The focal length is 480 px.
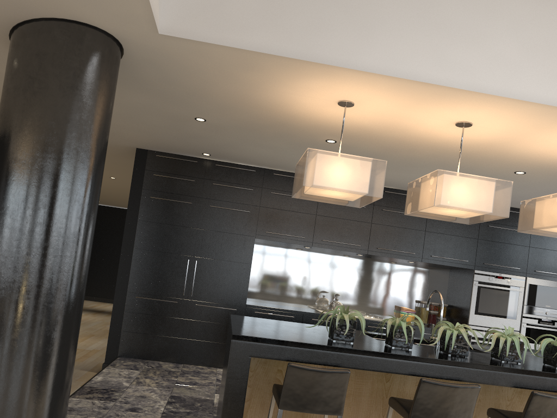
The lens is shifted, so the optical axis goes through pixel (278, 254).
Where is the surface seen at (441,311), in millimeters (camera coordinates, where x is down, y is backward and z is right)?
(409, -3510, 1195)

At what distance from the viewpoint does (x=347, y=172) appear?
3182 mm

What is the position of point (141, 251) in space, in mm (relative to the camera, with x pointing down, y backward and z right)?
(-46, -5761, -1648)

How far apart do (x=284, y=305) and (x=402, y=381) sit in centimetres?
326

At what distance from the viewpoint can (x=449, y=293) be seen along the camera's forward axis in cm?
680

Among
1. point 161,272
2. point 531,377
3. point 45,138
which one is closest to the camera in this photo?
point 45,138

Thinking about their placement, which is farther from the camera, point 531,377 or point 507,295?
point 507,295

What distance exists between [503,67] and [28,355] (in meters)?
3.33

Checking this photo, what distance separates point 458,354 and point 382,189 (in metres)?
1.20

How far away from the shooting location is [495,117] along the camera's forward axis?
11.0ft

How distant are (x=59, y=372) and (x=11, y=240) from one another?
2.65 ft

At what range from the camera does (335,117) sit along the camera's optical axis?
12.5ft

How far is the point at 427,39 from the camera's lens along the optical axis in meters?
2.97

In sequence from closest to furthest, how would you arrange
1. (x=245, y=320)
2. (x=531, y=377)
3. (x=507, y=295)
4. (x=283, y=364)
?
(x=531, y=377)
(x=283, y=364)
(x=245, y=320)
(x=507, y=295)

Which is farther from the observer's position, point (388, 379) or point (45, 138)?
point (388, 379)

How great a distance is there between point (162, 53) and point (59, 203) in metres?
1.15

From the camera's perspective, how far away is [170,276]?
579 centimetres

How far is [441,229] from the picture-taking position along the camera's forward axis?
6.18 meters

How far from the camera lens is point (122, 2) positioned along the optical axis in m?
2.50

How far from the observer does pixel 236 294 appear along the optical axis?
5.87m

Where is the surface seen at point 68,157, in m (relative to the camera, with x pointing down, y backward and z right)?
(-0.56, -2.77, -1.21)

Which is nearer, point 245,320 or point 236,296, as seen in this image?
point 245,320

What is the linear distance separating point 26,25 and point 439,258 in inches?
199
